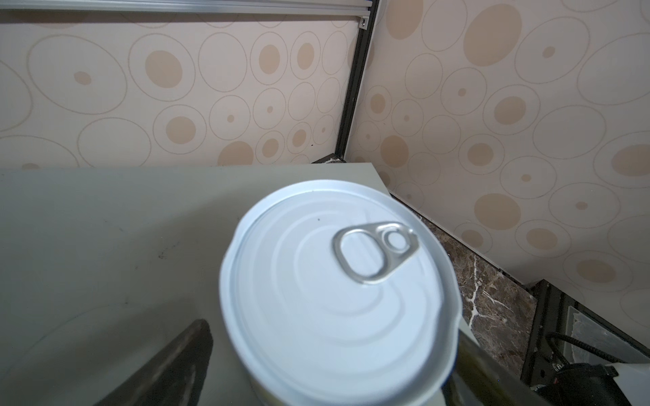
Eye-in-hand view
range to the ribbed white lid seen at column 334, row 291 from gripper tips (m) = 0.03
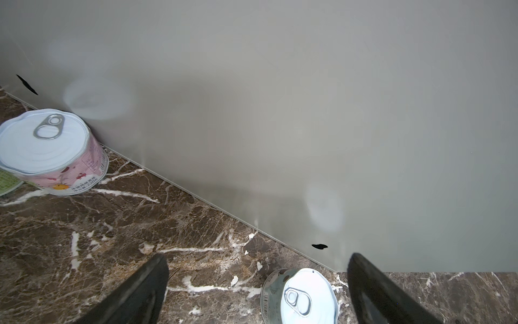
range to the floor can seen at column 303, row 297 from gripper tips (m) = 0.15
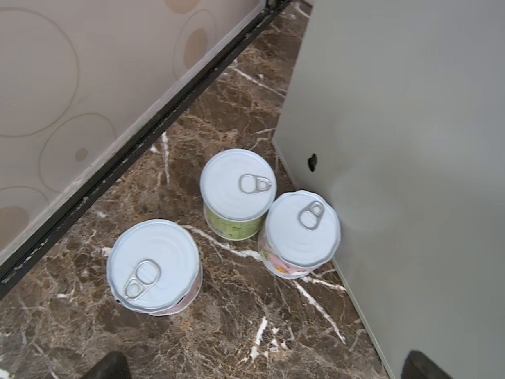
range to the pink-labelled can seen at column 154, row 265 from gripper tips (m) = 0.17
